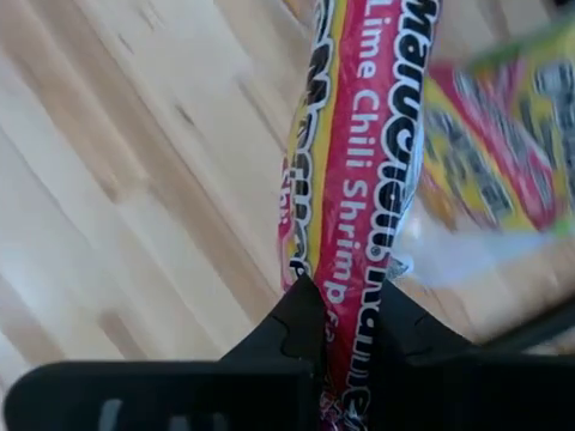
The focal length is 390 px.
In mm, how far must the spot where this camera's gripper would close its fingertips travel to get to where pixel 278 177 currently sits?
253

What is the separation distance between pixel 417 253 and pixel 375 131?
30.1cm

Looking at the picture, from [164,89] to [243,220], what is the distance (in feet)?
0.45

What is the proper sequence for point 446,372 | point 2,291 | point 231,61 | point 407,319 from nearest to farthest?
point 446,372 < point 407,319 < point 231,61 < point 2,291

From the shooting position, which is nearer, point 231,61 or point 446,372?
point 446,372

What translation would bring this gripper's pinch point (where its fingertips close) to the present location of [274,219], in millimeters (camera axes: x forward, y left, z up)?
(255, 24, 15)

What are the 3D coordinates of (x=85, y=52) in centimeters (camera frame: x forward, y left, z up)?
(34.7, 17.9, 14.5)

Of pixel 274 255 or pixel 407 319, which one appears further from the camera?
pixel 274 255

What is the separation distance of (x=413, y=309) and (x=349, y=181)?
2.8cm

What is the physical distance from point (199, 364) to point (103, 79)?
377 mm

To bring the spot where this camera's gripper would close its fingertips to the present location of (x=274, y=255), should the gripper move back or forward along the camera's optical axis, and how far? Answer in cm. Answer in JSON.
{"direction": "forward", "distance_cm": 26.0}

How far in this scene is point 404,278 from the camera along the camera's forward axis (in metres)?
0.36

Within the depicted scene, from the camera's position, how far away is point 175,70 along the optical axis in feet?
1.14

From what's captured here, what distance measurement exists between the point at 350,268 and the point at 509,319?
0.35 meters

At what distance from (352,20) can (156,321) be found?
14.81 inches

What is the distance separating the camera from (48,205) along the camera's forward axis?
1.231 feet

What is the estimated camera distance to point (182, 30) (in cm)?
34.0

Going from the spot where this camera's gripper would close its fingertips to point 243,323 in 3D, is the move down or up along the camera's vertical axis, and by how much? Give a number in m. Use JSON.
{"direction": "down", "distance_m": 0.088}

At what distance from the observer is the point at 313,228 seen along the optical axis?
0.280ft

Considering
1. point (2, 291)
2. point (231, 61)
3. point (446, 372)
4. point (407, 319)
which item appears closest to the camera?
point (446, 372)

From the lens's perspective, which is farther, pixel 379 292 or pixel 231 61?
pixel 231 61

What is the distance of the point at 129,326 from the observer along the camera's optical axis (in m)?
0.40

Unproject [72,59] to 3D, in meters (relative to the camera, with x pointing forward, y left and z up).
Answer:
(0.349, 0.191, 0.139)

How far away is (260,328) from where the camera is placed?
69mm

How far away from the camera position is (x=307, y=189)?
0.287ft

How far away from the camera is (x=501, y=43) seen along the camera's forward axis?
31.9cm

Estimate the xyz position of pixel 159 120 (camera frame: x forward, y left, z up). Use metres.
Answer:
(0.355, 0.115, 0.086)
